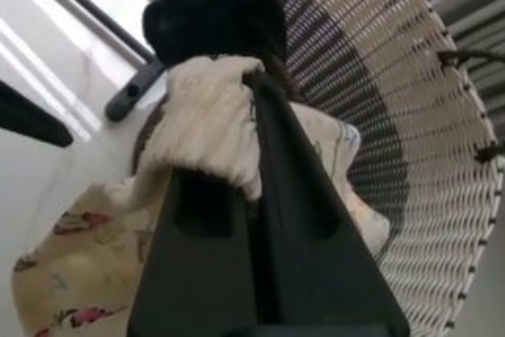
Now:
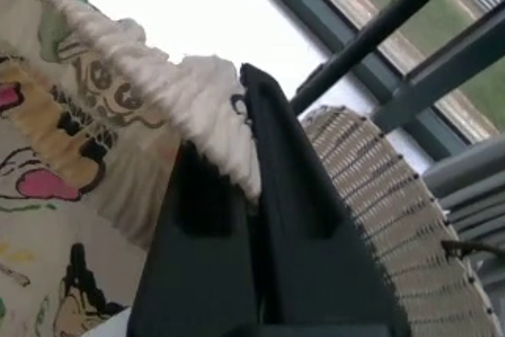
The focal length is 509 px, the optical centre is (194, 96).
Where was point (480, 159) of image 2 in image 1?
out of view
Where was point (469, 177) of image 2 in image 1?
[461, 10]
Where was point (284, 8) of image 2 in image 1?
out of view
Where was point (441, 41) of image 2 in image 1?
out of view
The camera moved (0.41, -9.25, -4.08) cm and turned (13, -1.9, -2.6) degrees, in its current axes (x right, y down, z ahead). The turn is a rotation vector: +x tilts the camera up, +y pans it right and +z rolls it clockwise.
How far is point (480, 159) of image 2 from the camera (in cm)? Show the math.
Match in image 1: out of view, so can't triangulate
Depth by eye: about 110.5 cm
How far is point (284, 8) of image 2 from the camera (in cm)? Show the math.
Match in image 1: out of view, so can't triangulate
Depth by eye: about 144.6 cm
